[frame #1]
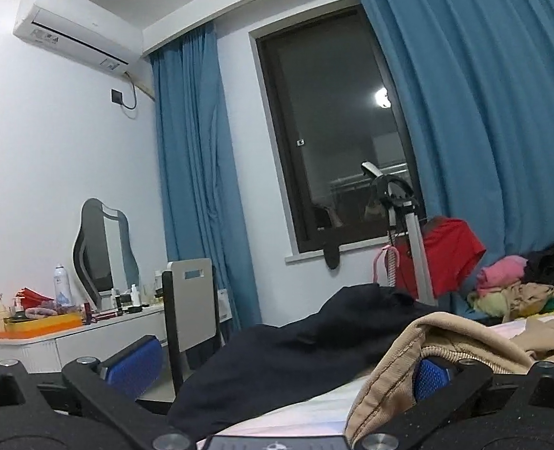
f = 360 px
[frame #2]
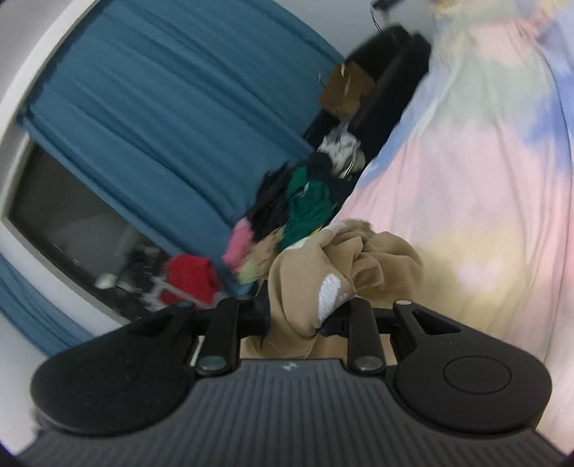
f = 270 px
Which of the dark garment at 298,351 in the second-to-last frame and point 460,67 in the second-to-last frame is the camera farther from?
point 460,67 in the second-to-last frame
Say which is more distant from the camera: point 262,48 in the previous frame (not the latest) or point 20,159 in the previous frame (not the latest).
point 262,48 in the previous frame (not the latest)
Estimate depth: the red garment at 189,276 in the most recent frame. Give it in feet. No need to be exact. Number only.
4
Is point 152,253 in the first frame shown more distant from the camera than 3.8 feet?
Yes
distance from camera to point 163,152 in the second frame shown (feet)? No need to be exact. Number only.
4
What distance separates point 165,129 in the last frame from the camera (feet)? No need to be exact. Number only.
4
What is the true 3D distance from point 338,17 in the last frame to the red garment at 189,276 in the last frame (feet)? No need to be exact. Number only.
6
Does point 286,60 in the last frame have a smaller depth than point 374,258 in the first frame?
Yes
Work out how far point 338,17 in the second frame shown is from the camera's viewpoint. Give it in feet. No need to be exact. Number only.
4
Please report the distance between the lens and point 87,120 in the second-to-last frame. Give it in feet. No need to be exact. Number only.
6
